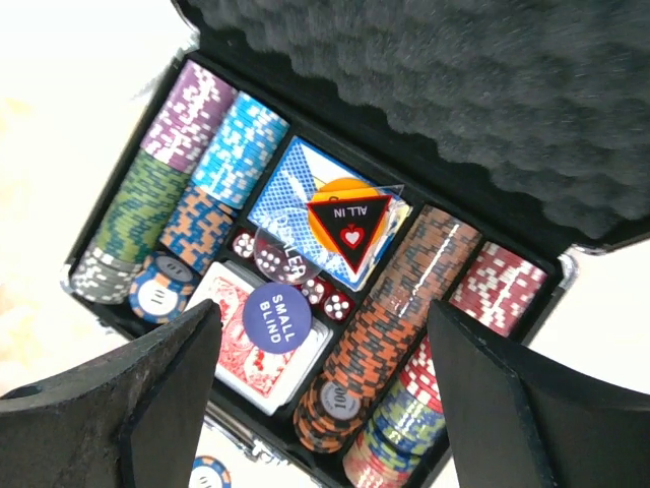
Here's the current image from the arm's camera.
The physical width of the round purple SMALL BLIND button seen at <276, 318> comes out to 0.05 m.
The estimated distance from the red deck seen at <257, 371> to the open black case seen at <517, 102> is 0.23 m.
In the comparison between the blue deck seen at <288, 198> and the open black case seen at <517, 102>, the closer to the camera is the open black case.
